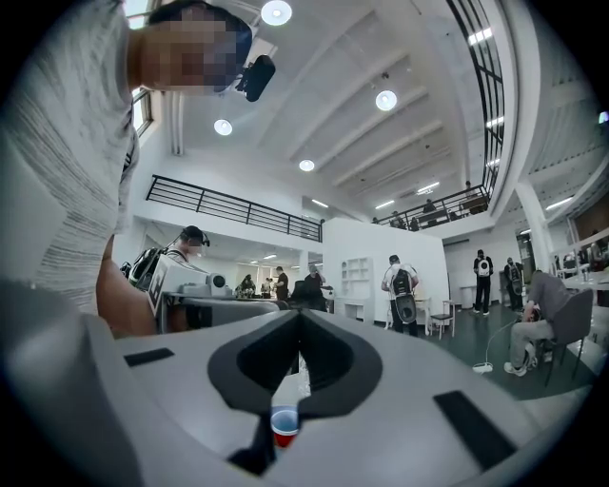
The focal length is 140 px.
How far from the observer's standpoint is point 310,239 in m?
5.762

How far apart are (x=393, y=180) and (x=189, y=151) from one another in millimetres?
8876

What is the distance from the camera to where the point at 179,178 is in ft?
11.209

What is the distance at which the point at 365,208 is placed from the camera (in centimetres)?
854.1

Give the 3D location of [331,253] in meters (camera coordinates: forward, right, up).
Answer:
(5.219, 1.068, -0.544)

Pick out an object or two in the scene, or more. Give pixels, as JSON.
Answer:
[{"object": "cup", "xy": [284, 426]}]

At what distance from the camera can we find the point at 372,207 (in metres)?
8.642

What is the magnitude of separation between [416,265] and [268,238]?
13.887ft

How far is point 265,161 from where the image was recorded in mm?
5383

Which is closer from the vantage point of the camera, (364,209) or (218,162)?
(218,162)

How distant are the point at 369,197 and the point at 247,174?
6580 millimetres

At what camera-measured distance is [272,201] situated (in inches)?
205.67

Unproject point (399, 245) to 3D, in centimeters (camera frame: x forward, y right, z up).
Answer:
(338.6, 256.1, -18.8)

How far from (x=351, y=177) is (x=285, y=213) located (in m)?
3.931

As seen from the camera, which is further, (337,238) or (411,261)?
(337,238)

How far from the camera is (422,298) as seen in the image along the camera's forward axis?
103.81 inches

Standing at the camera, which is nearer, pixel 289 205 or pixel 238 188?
pixel 238 188

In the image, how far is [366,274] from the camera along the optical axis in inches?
153.20
